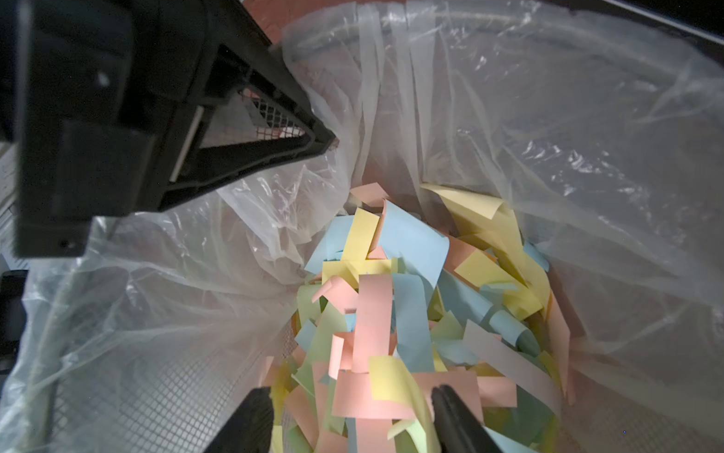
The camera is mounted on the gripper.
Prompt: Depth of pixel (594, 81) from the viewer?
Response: 93 millimetres

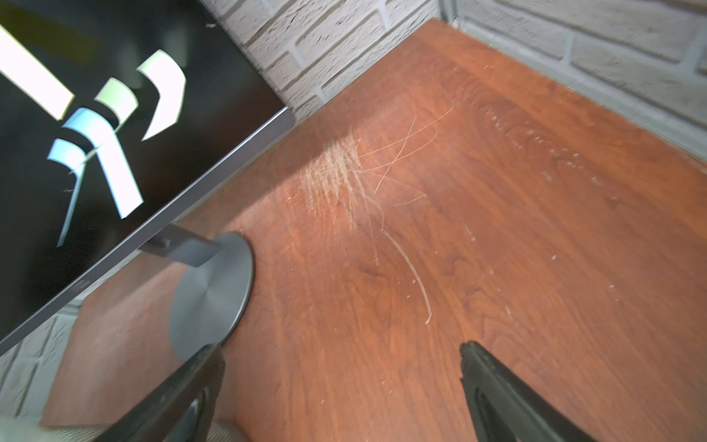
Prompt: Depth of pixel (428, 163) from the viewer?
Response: 319 millimetres

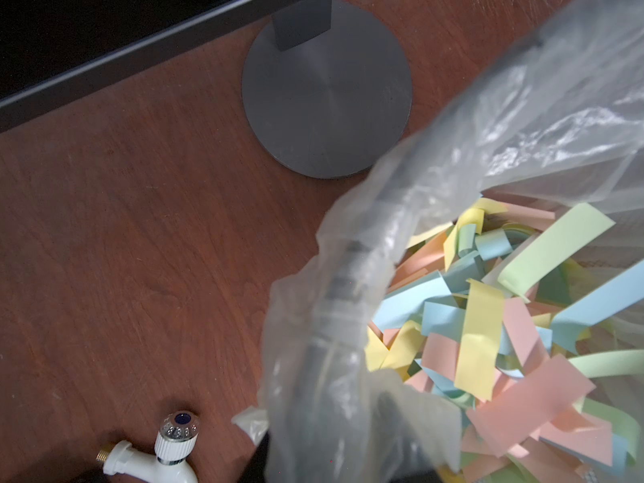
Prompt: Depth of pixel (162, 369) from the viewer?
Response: 306 millimetres

